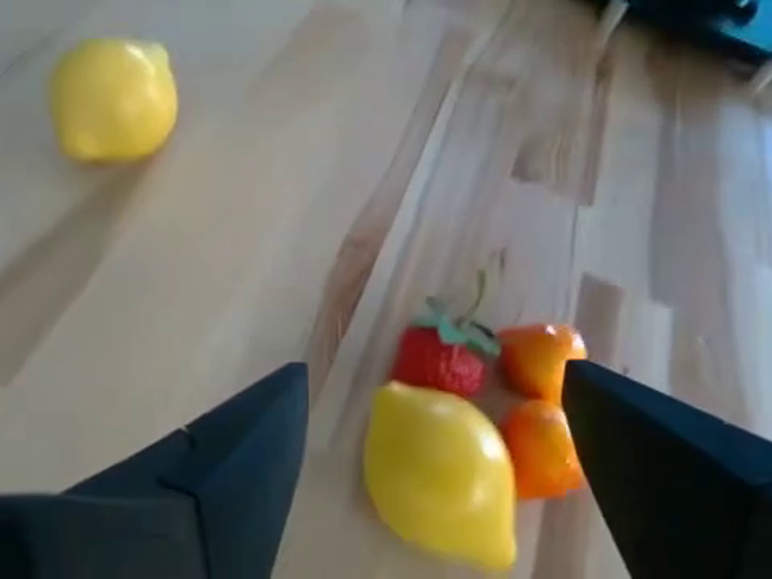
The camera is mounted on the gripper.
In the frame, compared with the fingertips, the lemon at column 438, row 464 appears lower.
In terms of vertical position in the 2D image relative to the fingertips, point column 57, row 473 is further down.
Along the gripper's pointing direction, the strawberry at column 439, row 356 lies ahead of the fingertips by 5.7 cm.
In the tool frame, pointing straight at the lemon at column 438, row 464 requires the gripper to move down.
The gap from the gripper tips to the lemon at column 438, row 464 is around 4.9 cm.
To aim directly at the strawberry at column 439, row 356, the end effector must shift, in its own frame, down.
